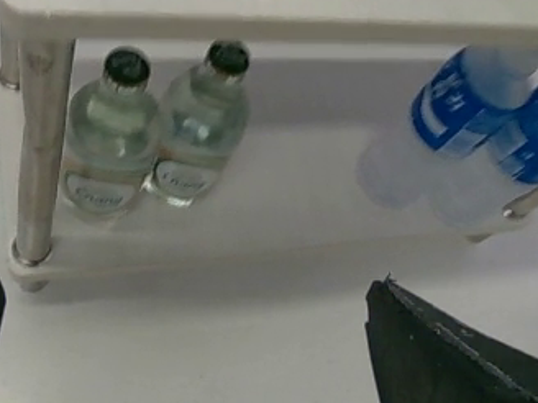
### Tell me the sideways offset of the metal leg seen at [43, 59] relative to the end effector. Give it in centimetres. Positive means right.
-6.5

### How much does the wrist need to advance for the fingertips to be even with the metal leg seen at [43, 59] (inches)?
5.6

